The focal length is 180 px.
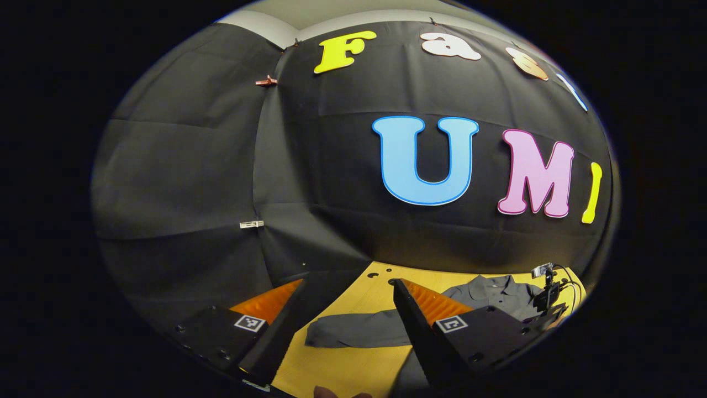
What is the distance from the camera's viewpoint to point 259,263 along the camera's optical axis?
0.628 meters

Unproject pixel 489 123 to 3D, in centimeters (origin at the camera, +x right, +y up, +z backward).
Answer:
(42.8, 28.2, -37.6)

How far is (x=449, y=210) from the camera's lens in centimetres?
51.2

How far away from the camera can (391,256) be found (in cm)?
70.2

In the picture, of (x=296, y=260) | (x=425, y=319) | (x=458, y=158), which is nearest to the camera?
(x=425, y=319)

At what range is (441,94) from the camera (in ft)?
1.371

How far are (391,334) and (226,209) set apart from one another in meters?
0.688

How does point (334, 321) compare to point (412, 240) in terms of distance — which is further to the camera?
point (412, 240)

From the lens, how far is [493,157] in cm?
40.1

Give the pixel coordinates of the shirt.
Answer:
(491,293)

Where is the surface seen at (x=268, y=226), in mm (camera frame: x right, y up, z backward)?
(-346, -111, -654)

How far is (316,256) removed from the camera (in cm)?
71.2

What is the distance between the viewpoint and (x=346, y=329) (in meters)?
0.345

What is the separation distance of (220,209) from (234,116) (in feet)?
1.366

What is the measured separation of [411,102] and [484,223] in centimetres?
51.2

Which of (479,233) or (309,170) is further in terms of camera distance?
(309,170)

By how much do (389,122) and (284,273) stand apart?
0.785 meters

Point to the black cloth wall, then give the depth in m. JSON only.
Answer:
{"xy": [331, 193], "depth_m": 0.666}

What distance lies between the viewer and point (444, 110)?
17.02 inches
